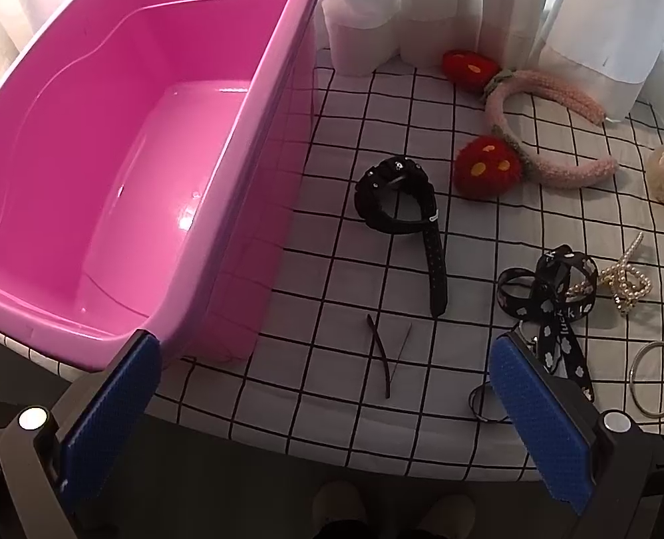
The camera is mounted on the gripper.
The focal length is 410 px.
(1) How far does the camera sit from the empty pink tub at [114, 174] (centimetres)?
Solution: I'd say 38.3 cm.
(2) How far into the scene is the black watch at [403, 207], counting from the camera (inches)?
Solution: The black watch at [403, 207] sits about 14.1 in away.
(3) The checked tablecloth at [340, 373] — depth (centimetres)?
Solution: I'd estimate 31.2 cm.
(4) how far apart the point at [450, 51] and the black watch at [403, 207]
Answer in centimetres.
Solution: Close to 19.5 cm.
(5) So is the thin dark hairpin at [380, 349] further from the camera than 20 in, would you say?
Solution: No
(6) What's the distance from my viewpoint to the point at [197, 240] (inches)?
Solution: Somewhere near 6.0 in.
